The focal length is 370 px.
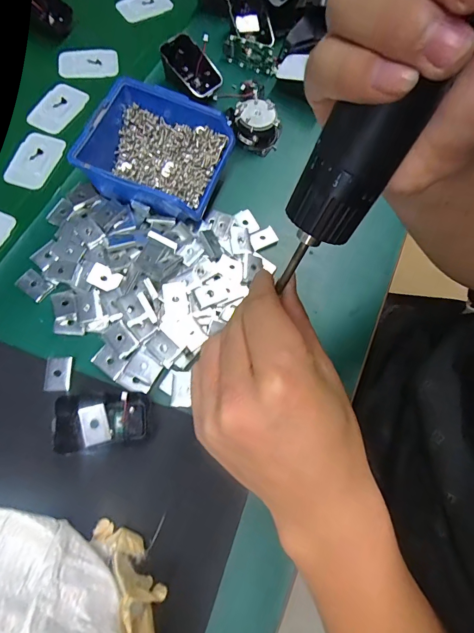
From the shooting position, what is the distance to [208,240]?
0.352 meters

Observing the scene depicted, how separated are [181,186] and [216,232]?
0.179ft

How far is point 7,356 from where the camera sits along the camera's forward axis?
313 mm

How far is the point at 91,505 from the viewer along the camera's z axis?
0.276 metres

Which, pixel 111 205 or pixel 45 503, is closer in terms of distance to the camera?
pixel 45 503

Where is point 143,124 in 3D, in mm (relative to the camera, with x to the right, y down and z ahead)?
(-94, -192, 367)

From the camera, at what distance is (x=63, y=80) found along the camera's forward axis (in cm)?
43.8

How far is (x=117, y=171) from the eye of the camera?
1.207 feet

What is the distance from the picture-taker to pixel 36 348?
319mm

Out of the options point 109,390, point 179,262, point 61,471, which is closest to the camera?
point 61,471

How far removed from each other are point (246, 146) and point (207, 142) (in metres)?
0.068

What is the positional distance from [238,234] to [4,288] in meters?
0.223

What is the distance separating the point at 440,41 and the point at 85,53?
487mm

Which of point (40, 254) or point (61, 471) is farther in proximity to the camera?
point (40, 254)

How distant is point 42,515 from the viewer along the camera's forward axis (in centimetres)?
25.7

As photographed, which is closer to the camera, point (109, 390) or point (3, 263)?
point (109, 390)

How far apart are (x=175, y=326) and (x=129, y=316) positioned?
0.041 meters

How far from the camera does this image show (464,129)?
5.58 inches

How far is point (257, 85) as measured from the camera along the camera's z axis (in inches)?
16.89

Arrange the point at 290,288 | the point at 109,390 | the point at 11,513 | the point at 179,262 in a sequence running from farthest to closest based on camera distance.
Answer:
the point at 179,262 → the point at 109,390 → the point at 11,513 → the point at 290,288

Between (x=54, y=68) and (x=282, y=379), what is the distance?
19.67 inches

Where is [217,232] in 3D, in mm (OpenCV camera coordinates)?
(-20, -84, 367)

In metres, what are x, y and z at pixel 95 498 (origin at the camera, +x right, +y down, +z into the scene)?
(-0.108, 0.139, 0.279)
